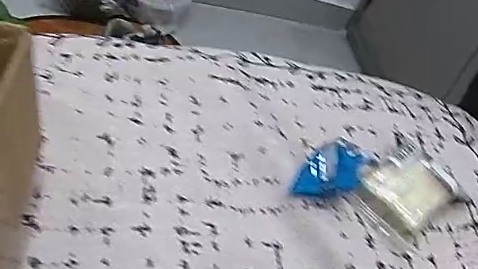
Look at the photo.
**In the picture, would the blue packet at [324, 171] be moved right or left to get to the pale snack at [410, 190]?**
right

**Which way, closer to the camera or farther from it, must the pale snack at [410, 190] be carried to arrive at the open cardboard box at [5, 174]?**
closer

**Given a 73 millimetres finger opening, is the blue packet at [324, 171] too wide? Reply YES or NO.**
NO

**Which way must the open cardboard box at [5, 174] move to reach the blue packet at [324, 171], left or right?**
right

